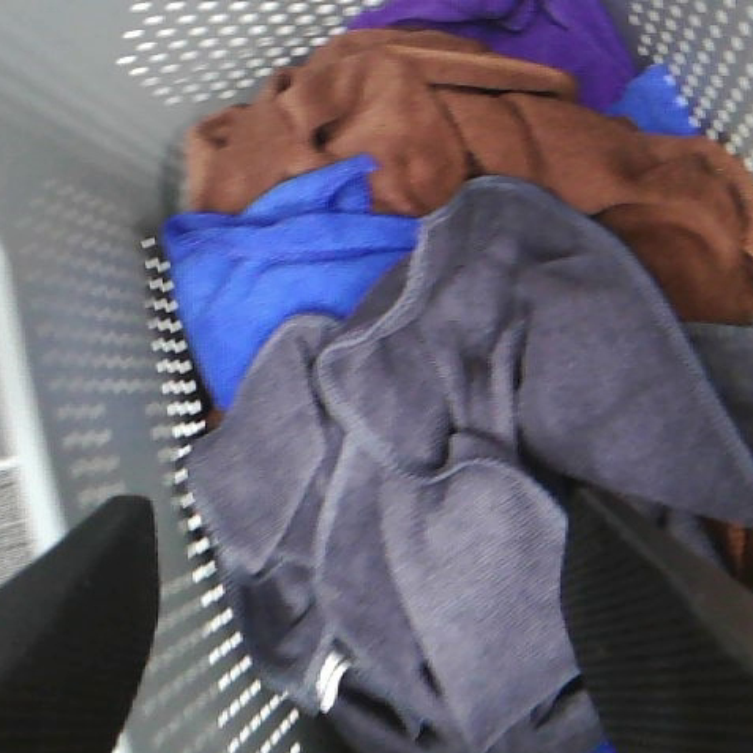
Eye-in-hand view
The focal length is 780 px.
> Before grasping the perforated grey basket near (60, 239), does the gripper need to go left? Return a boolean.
true
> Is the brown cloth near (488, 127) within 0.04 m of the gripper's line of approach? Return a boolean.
false
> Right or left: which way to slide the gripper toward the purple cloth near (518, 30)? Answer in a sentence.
With respect to the fingers, the purple cloth near (518, 30) is located on the right.
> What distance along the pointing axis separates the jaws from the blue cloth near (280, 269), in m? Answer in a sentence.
The axial distance from the jaws to the blue cloth near (280, 269) is 0.221 m.
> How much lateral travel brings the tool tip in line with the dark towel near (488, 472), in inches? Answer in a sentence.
For the fingers to line up with the dark towel near (488, 472), the hand should shift 2.0 in to the right.
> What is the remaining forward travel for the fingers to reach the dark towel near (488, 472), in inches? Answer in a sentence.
The approach depth from the fingertips to the dark towel near (488, 472) is about 5.7 in.
